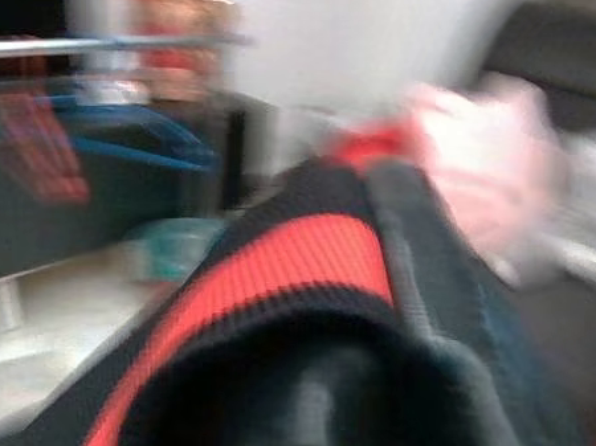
Question: Compute the depth of the cloth located at (301,323) in camera coordinates. (Unit: inches)
Answer: 3.1 inches

Question: How far is the spot at (216,365) from where the picture was taken? (Unit: inches)
Answer: 3.1 inches

Question: the depth at the spot at (408,118)? (Unit: inches)
Answer: 39.8 inches

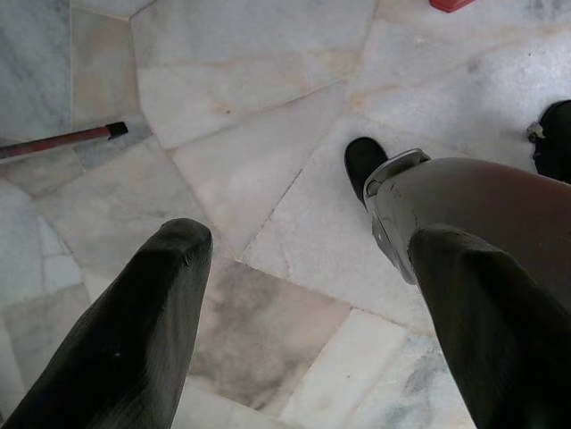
Question: Compute the depth of the spot at (405,70) in camera coordinates. (Unit: inches)
Answer: 22.2 inches

Question: How far is the marble floor located at (259,97) from where the picture was taken? (Unit: inches)
Answer: 23.7 inches

Question: the depth at the spot at (57,309)? (Unit: inches)
Answer: 31.0 inches

